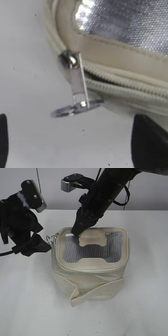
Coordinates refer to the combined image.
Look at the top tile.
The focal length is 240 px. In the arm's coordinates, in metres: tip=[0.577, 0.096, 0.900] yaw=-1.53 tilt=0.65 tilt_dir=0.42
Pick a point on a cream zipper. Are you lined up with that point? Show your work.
Cream zipper: at (141, 87)
Going straight down, the gripper lands at: (101, 130)
Gap right in the picture ≈ 0.036 m
Gap up in the picture ≈ 0.025 m
Picture right, in the arm's axes = (cos(yaw), sin(yaw)) = (cos(-1.53), sin(-1.53)) = (0.041, -0.999)
Picture up, in the arm's axes = (-sin(yaw), cos(yaw)) = (0.999, 0.041)
Move = gap right * picture right + gap up * picture up = 0.036 * (0.041, -0.999) + 0.025 * (0.999, 0.041) = (0.026, -0.035) m
Goal = tip + move = (0.577, 0.096) + (0.026, -0.035) = (0.603, 0.061) m
Length of the move = sqrt(0.026^2 + (-0.035)^2) = 0.044 m
Lined up (within 0.02 m)? 0.044 >= 0.02, so no
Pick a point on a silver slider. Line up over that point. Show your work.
Silver slider: at (70, 61)
Going straight down, the gripper lands at: (101, 130)
Gap right in the picture ≈ 0.003 m
Gap up in the picture ≈ 0.038 m
Picture right, in the arm's axes = (cos(yaw), sin(yaw)) = (cos(-1.53), sin(-1.53)) = (0.041, -0.999)
Picture up, in the arm's axes = (-sin(yaw), cos(yaw)) = (0.999, 0.041)
Move = gap right * picture right + gap up * picture up = 0.003 * (0.041, -0.999) + 0.038 * (0.999, 0.041) = (0.038, -0.001) m
Goal = tip + move = (0.577, 0.096) + (0.038, -0.001) = (0.615, 0.095) m
Length of the move = sqrt(0.038^2 + (-0.001)^2) = 0.038 m
Lined up before moving (within 0.02 m)? 0.038 >= 0.02, so no
